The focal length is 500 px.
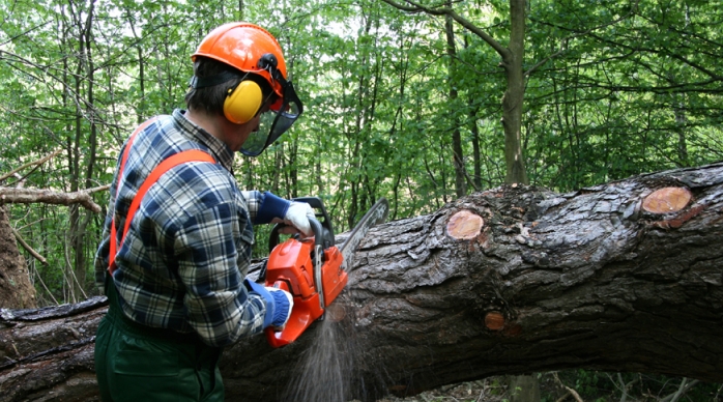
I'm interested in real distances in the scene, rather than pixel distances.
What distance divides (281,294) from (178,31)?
25.1ft

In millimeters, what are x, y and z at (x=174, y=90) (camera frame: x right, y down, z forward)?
(-3139, -1852, 8406)

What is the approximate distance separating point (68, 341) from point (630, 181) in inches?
106

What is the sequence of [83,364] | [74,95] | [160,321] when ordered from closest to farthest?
[160,321], [83,364], [74,95]

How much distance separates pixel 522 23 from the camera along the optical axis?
14.6 feet

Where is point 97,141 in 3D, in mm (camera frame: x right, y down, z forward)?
(-4532, -1024, 8609)

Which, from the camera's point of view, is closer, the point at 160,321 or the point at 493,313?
the point at 160,321

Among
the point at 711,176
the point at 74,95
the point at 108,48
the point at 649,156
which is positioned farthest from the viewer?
the point at 108,48

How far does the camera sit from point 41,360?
240 cm

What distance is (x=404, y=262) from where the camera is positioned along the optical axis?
7.59ft

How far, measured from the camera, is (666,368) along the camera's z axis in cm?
204

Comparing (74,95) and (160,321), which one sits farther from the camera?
(74,95)

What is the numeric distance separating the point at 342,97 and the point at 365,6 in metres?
1.42

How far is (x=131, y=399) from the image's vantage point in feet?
5.11

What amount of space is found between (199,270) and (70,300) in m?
5.91

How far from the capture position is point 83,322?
8.14 ft

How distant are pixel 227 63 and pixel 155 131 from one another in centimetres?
31

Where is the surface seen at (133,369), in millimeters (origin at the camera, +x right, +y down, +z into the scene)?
(-708, 522, 1553)

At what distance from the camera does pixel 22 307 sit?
133 inches

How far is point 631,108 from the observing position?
244 inches

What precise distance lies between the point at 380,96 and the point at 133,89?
152 inches

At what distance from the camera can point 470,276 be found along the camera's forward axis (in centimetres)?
211

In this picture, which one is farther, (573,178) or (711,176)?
(573,178)
